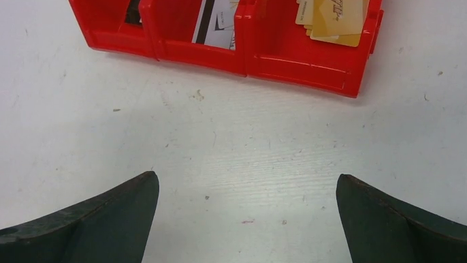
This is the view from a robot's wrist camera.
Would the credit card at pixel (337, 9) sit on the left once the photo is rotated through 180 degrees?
yes
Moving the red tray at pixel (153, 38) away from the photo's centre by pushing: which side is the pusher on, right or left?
right
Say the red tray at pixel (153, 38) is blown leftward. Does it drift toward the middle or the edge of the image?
the edge
